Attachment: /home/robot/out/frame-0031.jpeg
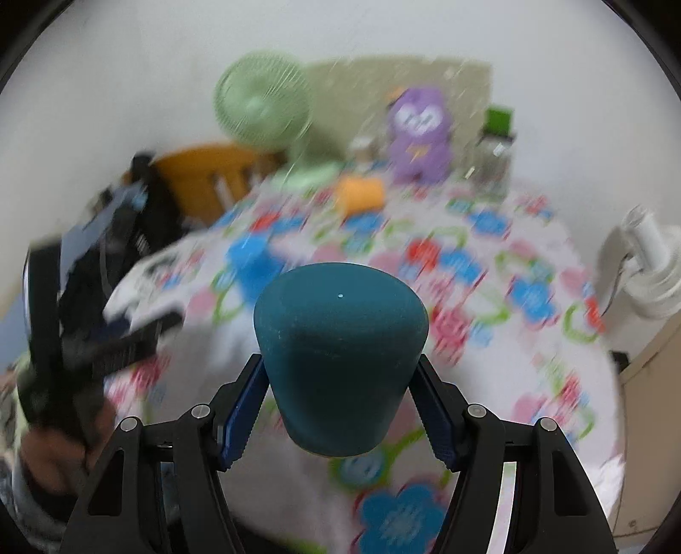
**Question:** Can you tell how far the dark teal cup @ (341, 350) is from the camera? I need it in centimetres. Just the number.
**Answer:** 7.7

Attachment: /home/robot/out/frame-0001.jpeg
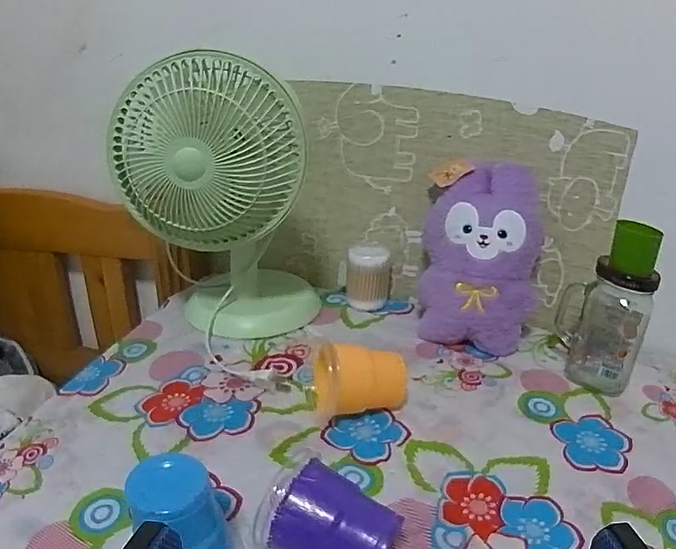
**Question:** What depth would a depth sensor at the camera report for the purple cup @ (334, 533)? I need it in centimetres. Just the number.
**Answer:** 29.0

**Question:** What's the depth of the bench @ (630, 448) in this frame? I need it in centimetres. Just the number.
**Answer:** 43.8

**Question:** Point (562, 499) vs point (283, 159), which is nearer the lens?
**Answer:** point (562, 499)

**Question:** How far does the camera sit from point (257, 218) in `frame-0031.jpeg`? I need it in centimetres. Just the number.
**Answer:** 50.0

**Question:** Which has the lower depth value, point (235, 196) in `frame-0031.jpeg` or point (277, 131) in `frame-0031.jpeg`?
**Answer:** point (277, 131) in `frame-0031.jpeg`

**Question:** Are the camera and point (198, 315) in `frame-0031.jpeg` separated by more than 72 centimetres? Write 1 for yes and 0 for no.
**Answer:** 0

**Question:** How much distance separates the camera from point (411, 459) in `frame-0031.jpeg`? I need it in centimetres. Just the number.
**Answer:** 18.5

